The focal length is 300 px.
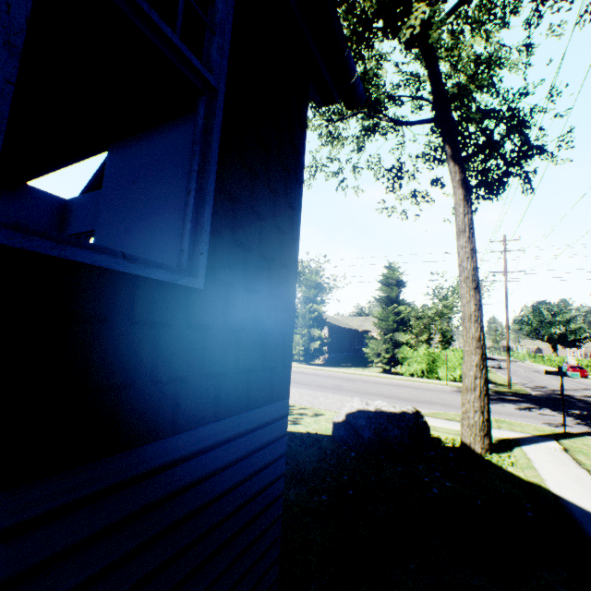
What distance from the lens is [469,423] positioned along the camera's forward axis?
8.81 meters

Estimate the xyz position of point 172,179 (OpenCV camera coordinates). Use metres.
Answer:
(-1.52, -1.43, 3.64)

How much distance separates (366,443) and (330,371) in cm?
1815

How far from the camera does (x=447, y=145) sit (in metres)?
9.80

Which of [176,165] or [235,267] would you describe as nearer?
[235,267]

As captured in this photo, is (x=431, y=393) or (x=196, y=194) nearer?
(x=196, y=194)

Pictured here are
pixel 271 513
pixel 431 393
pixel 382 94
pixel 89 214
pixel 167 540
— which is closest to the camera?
pixel 167 540

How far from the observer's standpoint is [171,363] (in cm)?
156

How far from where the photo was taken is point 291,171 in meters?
2.76

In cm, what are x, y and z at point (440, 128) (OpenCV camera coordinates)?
(485, -556, 986)

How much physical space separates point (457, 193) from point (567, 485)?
836cm

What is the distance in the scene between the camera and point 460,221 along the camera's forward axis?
971cm

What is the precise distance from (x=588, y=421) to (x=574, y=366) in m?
32.1

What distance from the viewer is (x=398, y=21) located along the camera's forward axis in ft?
37.0

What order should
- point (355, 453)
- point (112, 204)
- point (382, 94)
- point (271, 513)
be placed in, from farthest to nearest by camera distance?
point (382, 94)
point (355, 453)
point (112, 204)
point (271, 513)

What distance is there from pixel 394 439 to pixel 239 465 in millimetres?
7355

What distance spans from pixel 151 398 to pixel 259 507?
4.74 feet

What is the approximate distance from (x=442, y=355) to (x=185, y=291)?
1065 inches

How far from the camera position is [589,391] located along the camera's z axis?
24219mm

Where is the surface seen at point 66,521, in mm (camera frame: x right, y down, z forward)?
(-879, 865, 1132)

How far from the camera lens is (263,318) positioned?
7.66 feet

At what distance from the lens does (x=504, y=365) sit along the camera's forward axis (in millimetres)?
55625

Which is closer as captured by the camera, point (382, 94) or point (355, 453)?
point (355, 453)
